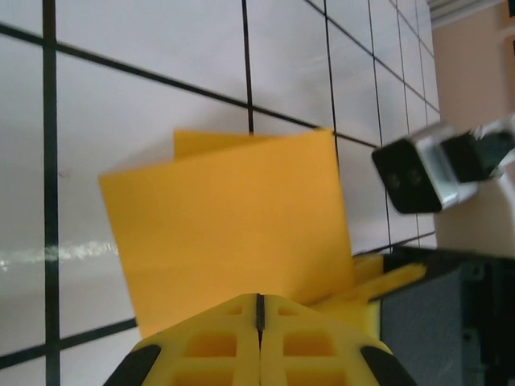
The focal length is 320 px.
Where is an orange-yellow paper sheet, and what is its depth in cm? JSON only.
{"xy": [242, 216], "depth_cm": 13.9}
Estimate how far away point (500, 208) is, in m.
0.146
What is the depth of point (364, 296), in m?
0.123
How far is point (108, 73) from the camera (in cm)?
12.2
